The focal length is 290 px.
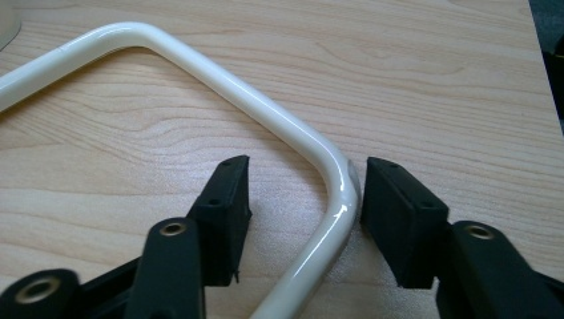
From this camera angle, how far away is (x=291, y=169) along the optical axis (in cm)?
12.1

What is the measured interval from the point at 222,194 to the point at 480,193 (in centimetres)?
10.2

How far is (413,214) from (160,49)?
5.71 inches

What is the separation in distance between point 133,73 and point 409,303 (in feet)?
0.532

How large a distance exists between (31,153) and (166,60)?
77 millimetres

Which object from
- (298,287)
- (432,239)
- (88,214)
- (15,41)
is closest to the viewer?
(432,239)

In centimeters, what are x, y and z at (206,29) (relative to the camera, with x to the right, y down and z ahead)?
(-4.4, -7.6, 16.9)

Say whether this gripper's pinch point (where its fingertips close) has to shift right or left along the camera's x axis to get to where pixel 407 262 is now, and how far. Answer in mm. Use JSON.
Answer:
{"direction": "right", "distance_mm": 21}

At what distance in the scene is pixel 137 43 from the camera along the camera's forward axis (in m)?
0.157

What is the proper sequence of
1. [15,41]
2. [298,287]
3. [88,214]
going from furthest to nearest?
[15,41] → [88,214] → [298,287]

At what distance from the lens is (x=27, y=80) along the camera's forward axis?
0.464 ft

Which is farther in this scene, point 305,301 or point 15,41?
point 15,41

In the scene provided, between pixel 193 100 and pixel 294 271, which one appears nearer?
pixel 294 271

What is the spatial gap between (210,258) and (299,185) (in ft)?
0.180

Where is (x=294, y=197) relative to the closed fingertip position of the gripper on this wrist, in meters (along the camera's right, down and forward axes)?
(-0.004, 0.009, 0.003)

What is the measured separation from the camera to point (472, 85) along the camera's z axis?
143mm

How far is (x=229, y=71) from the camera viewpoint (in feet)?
0.497

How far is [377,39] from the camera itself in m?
0.162

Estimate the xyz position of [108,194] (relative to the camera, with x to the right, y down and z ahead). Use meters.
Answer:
(-0.070, 0.014, 0.117)

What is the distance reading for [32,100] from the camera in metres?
0.144

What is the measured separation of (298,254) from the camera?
98 millimetres

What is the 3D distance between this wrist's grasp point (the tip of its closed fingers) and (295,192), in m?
0.008

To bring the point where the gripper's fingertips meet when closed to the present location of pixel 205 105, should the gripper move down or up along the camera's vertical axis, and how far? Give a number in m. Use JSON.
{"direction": "up", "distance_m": 0.032}

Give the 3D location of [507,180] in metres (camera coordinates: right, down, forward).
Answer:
(0.092, 0.009, 0.117)

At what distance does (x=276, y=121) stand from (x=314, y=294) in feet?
0.220

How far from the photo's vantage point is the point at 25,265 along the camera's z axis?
10.3cm

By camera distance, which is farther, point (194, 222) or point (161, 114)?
point (161, 114)
